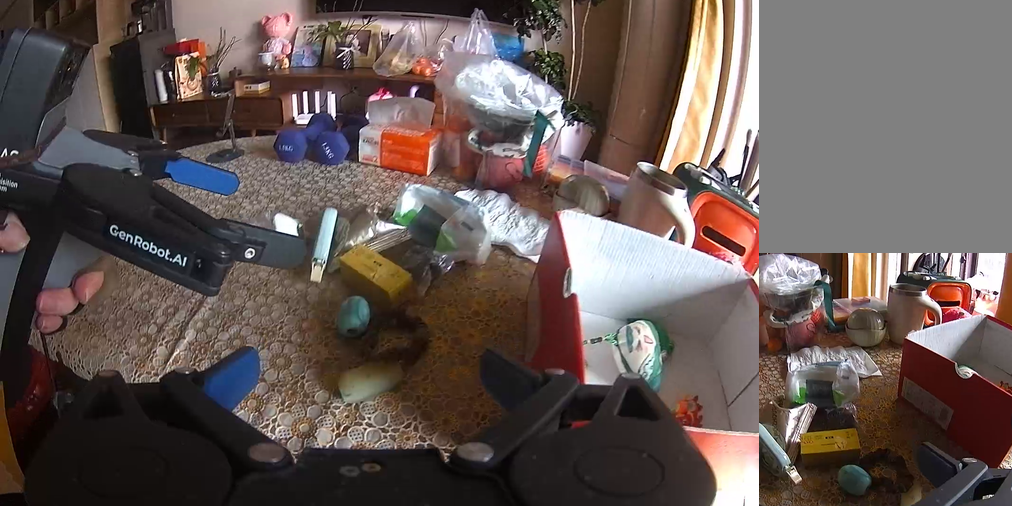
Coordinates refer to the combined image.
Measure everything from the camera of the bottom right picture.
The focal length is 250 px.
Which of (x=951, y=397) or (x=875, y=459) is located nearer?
(x=875, y=459)

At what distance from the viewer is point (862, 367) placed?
1.579 ft

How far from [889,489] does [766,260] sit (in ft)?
1.402

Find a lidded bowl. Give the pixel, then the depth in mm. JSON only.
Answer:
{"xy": [867, 325], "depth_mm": 520}

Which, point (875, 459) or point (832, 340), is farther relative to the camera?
point (832, 340)

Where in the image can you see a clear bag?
[822,388]

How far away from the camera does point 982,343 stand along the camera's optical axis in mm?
553

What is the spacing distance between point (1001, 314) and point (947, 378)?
0.884 metres

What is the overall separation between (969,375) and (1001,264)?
2.886 metres

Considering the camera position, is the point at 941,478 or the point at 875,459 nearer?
the point at 941,478

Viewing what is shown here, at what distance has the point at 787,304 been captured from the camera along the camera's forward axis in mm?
471

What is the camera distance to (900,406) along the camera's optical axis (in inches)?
15.73

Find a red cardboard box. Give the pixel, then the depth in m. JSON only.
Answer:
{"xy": [926, 396], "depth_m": 0.364}

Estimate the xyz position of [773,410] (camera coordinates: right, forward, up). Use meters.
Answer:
(-0.141, 0.291, -0.040)

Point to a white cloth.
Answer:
[829,357]

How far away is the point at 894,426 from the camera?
359 millimetres

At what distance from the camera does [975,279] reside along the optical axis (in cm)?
260.1

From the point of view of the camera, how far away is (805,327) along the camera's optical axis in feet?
1.672

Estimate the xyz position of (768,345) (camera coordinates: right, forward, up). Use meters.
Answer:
(-0.255, 0.503, 0.078)

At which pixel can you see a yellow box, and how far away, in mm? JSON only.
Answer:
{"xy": [829, 446], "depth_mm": 275}

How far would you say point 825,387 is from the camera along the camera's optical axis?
0.353 metres

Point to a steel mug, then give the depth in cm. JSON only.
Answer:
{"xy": [907, 313], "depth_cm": 54.0}

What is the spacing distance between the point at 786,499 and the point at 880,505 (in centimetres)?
10.4
